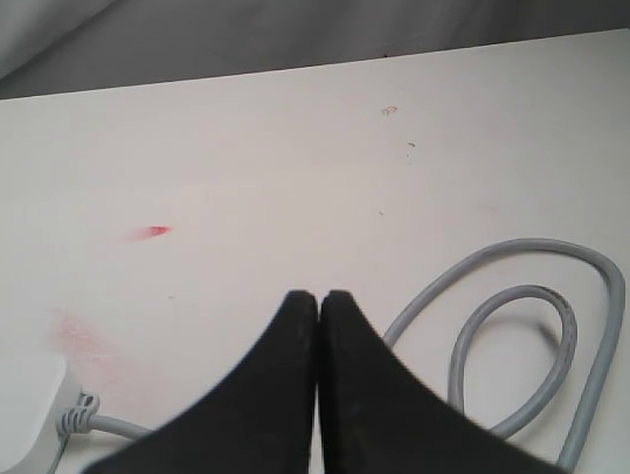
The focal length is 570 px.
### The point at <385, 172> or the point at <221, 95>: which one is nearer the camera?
point at <385, 172>

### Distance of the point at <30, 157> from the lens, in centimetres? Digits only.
57

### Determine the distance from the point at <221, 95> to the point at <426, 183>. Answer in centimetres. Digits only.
28

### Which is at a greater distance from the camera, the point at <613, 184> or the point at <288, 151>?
point at <288, 151>

